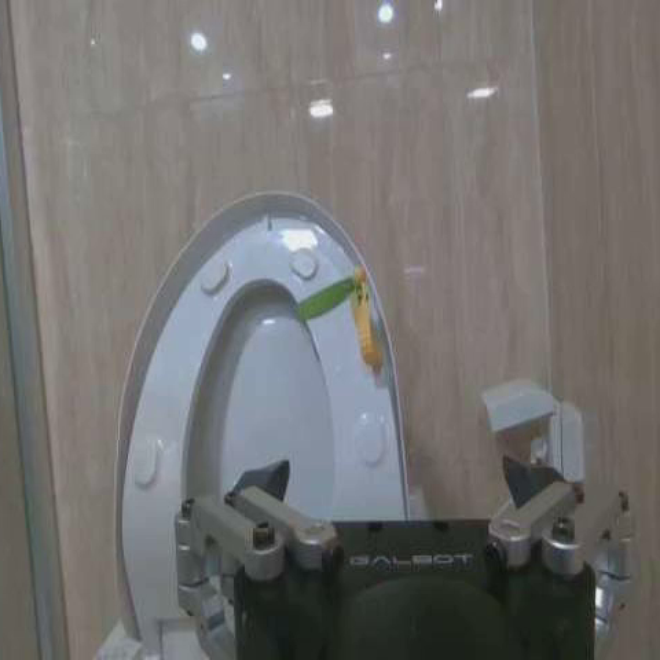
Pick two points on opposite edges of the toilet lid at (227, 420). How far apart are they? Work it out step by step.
Actual span: about 38.3 cm
Opposite edges: (120, 427), (397, 410)
Span in pixels = sqrt((397 - 120)^2 + (427 - 410)^2) = 278 px
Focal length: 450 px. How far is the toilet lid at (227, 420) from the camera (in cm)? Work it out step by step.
Distance from the camera = focal length * actual span / span in pixels = 450 * 38.3 / 278 = 62.0 cm
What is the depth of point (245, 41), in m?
0.90
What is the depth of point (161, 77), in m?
0.91
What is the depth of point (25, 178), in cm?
93.3
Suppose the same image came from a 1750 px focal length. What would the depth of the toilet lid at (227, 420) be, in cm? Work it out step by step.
Distance from the camera = focal length * actual span / span in pixels = 1750 * 38.3 / 278 = 241.1 cm
